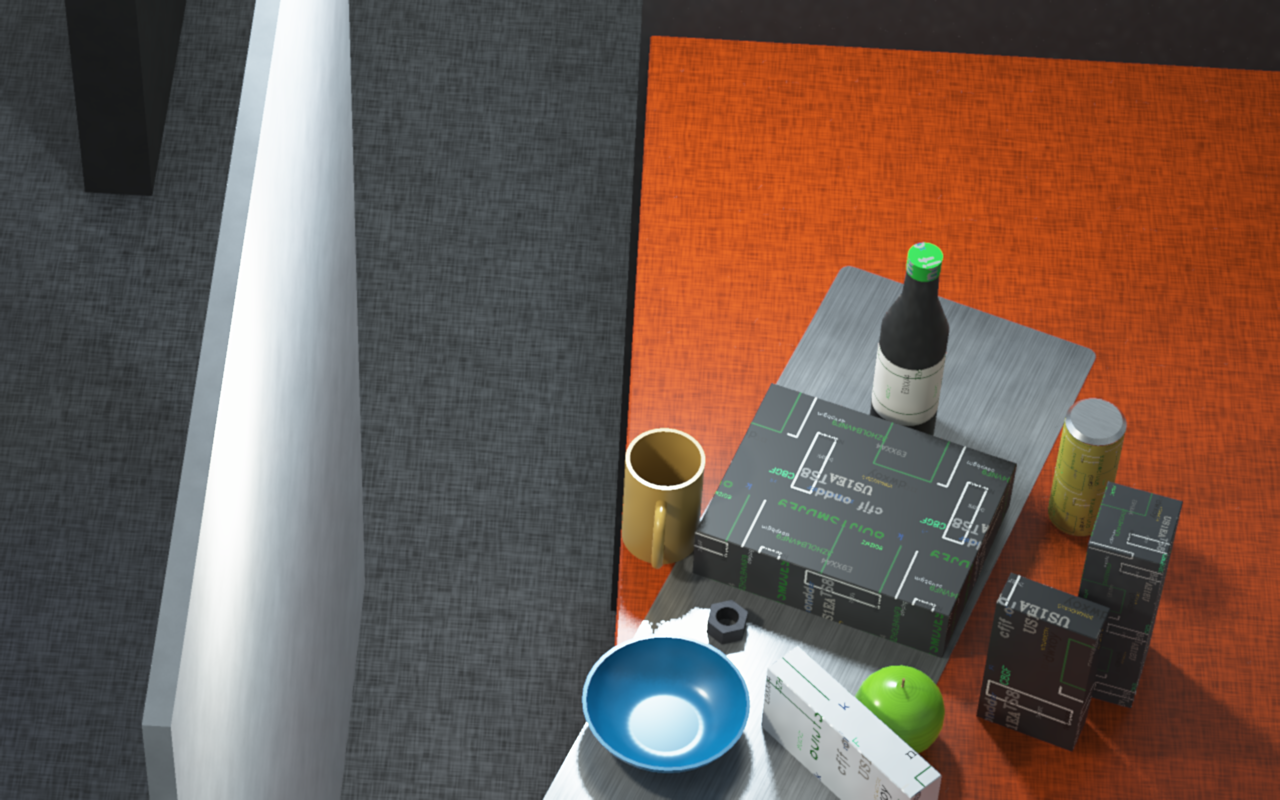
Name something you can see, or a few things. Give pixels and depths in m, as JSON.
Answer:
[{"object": "bottle", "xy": [913, 347], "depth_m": 3.298}]

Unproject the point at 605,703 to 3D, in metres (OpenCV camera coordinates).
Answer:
(-0.029, 0.256, 3.196)

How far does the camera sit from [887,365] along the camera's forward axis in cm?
332.9

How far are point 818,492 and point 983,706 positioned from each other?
242mm

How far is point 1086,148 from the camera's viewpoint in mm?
3667

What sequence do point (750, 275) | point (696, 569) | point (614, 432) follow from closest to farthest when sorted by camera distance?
1. point (696, 569)
2. point (750, 275)
3. point (614, 432)

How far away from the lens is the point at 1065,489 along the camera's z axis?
3.309 metres

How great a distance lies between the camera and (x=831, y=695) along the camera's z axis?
312.3cm

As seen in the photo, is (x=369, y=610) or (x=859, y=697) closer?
(x=859, y=697)

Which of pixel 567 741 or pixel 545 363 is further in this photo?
pixel 545 363

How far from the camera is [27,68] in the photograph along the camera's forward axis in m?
5.007

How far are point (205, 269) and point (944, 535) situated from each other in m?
1.744

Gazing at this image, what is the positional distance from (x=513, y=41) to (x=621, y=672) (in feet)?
6.564

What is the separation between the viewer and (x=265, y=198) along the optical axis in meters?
3.049

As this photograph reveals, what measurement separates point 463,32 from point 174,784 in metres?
2.541

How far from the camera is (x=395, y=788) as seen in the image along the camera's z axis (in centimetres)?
428.2

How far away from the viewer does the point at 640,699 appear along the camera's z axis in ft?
10.538

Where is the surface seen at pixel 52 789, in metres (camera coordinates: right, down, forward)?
(-0.662, 0.439, 4.263)
